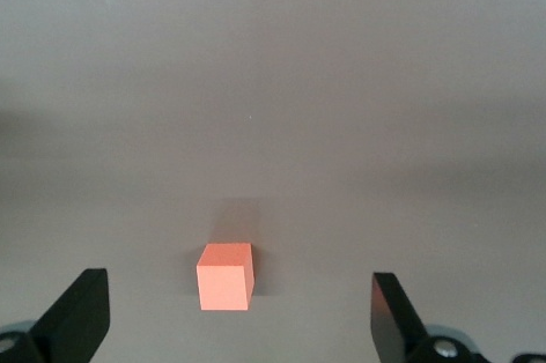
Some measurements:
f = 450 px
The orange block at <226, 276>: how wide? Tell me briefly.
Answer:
Side to side, the width of the orange block at <226, 276> is about 7.3 cm.
